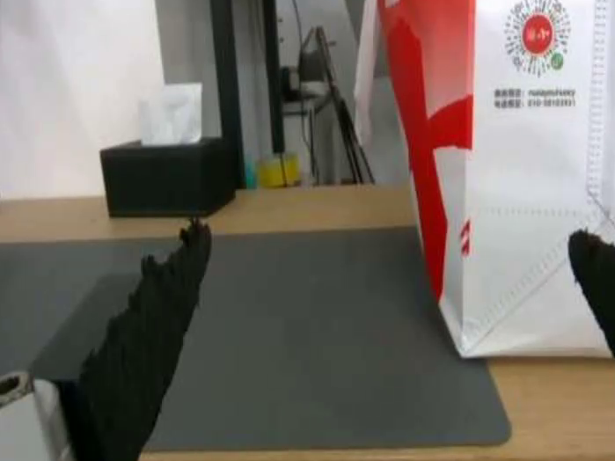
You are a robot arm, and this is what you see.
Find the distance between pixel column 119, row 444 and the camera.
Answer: 8.4 centimetres from the camera.
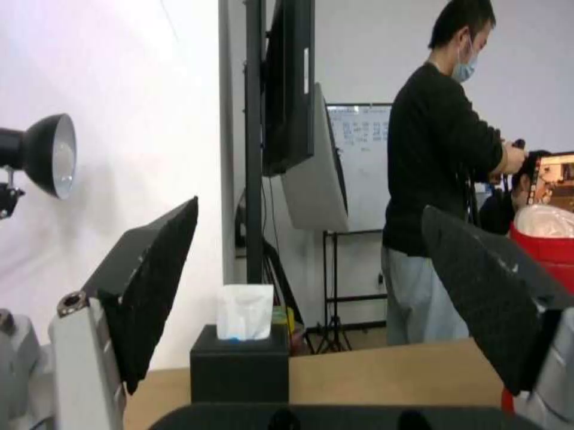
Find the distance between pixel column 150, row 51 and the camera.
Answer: 71.1 centimetres from the camera.
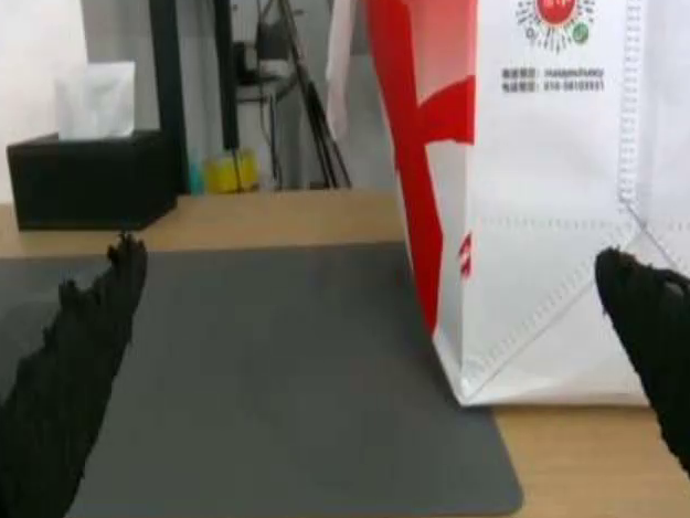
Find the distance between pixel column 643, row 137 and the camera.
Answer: 32.8 centimetres from the camera.
